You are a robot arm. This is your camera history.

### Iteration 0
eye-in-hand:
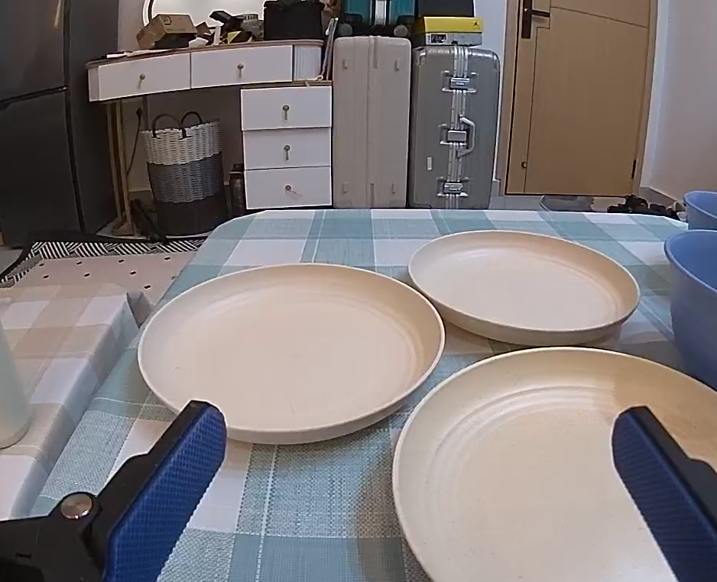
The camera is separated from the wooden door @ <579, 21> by 247cm.
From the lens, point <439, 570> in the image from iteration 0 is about 18cm away.
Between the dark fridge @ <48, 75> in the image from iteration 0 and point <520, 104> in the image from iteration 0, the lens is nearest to the dark fridge @ <48, 75> in the image from iteration 0.

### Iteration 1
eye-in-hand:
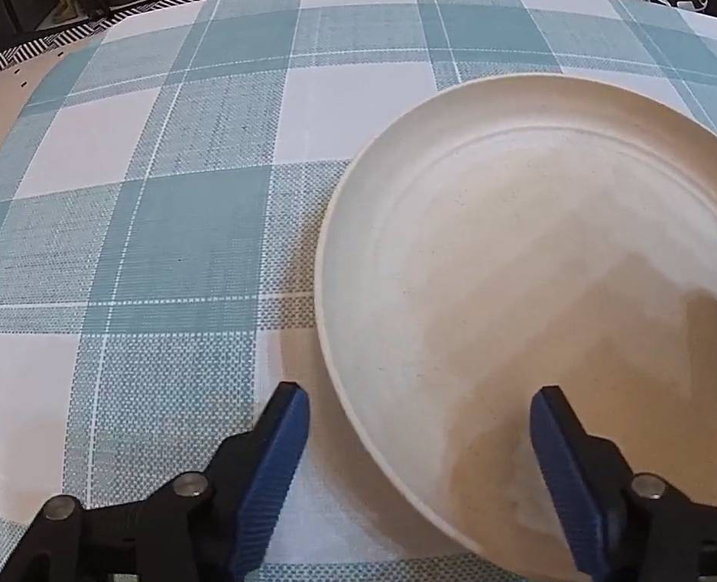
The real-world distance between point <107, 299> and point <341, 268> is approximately 11cm.
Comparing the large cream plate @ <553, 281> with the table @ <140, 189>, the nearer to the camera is the large cream plate.
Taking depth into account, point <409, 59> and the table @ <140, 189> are 18cm apart.
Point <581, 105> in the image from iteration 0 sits 272cm from the camera.
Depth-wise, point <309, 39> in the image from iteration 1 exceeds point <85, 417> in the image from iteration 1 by 12cm.
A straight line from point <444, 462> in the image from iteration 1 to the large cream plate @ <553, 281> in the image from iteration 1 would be 9cm long.
